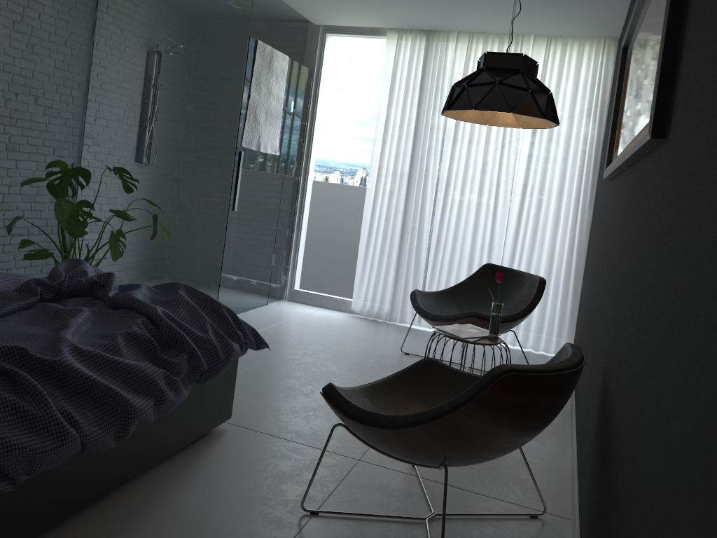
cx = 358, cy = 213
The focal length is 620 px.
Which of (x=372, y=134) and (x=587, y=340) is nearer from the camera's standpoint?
(x=587, y=340)

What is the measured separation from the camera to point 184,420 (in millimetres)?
2405

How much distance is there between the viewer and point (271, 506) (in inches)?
84.5

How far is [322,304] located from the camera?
5576 millimetres

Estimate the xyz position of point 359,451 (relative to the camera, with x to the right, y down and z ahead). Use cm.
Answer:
(0, 103, 268)

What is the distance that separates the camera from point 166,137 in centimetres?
468

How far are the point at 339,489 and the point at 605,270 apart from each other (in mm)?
1405

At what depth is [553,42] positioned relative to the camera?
490 cm

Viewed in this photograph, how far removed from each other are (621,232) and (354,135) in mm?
3601

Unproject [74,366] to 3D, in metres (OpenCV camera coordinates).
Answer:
(-0.79, 0.43, 1.73)

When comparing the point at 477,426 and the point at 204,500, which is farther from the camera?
the point at 204,500

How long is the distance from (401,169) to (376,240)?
65 centimetres

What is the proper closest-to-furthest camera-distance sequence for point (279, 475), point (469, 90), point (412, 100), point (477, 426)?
point (477, 426), point (279, 475), point (469, 90), point (412, 100)

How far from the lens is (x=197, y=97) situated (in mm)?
4598

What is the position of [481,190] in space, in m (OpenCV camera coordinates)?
(1.00, -0.19, 5.01)

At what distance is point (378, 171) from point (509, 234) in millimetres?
1206

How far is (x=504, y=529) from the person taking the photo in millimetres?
2195

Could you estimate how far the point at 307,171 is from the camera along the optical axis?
5620 millimetres

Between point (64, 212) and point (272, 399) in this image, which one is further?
point (64, 212)

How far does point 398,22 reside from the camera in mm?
5007

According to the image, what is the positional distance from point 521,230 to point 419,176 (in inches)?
37.2

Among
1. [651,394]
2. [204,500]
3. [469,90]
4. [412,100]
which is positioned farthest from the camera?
[412,100]

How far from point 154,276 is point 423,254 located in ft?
7.12
